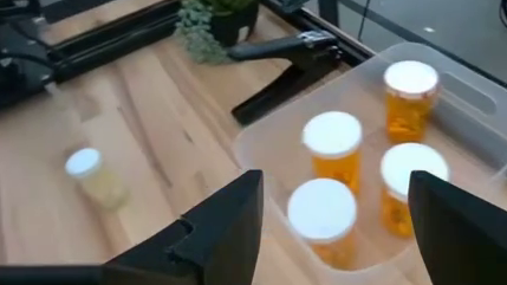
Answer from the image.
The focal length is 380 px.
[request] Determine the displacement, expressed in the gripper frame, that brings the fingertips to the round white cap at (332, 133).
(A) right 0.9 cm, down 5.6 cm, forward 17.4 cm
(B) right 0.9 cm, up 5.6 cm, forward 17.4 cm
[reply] A
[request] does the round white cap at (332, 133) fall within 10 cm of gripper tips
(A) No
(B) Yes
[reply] A
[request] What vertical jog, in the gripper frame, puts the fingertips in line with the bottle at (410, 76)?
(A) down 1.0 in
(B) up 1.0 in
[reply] A
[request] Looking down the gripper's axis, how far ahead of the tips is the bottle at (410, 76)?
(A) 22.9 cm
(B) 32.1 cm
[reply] A
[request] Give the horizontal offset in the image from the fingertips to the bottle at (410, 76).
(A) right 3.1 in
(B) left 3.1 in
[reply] A
